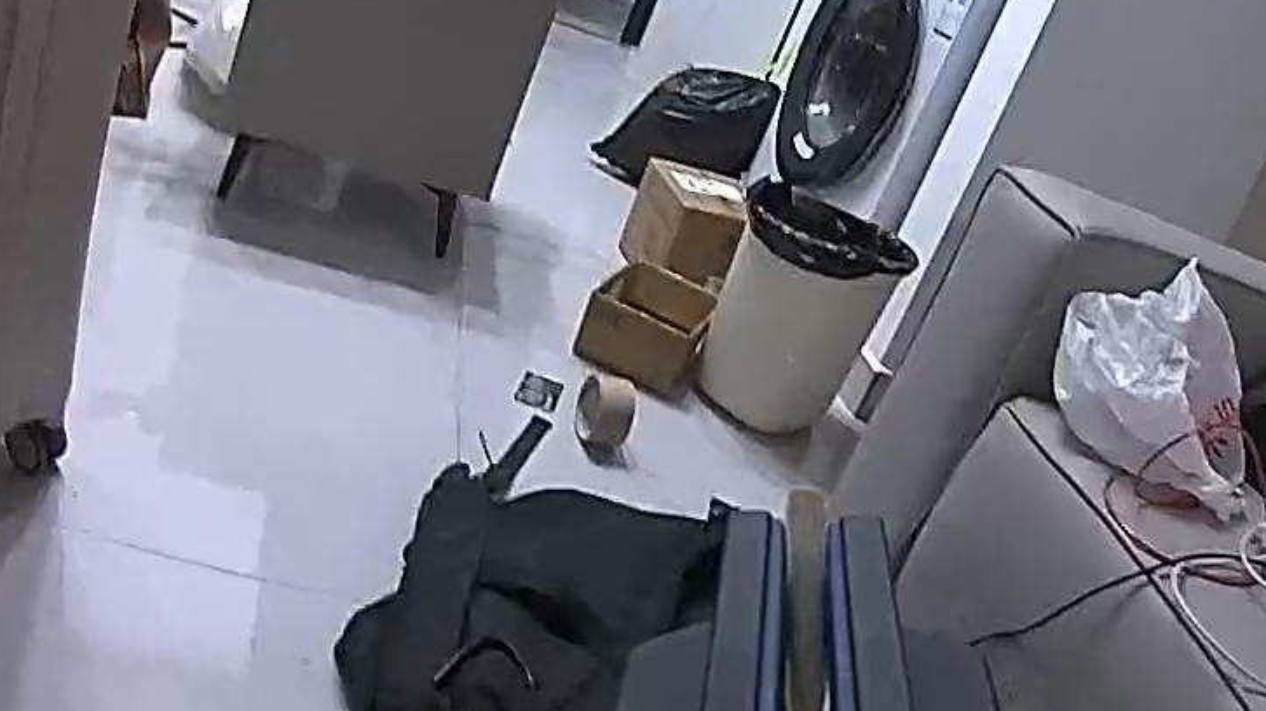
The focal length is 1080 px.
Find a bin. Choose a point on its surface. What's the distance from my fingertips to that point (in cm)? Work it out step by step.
Where the fingertips would meet: at (794, 566), depth ~ 13.1 cm
Bin: at (811, 283), depth ~ 139.9 cm
Ahead = object depth - fingertip depth = 139.9 - 13.1 = 126.8 cm
Right of the fingertips ~ 2.1 cm
Down from the fingertips ~ -4.0 cm
Straight-line distance = sqrt(ahead**2 + right**2 + down**2) = sqrt(126.8**2 + 2.1**2 + (-4.0)**2) = 126.9 cm
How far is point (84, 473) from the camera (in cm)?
83.3
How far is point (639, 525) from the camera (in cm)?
101.2
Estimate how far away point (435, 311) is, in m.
1.41
